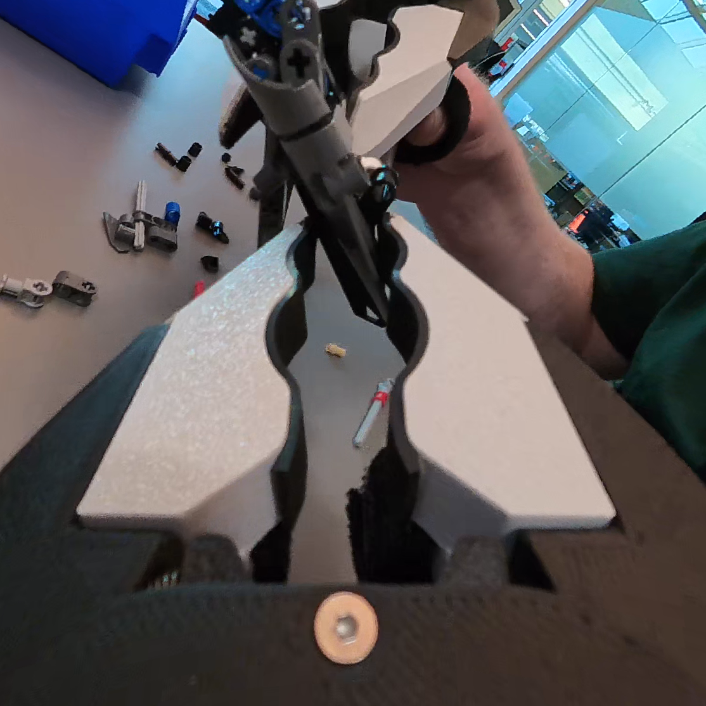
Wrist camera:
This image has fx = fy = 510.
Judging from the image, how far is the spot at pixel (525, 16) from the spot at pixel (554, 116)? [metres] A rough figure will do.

About 1.25 m

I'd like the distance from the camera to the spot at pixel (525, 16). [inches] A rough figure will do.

About 173 in

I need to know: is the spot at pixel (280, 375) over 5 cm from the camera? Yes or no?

Yes

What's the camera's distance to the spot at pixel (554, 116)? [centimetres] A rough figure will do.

About 405 cm

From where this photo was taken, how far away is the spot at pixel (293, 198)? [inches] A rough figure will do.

About 16 in

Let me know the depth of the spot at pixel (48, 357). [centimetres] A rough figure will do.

About 18 cm

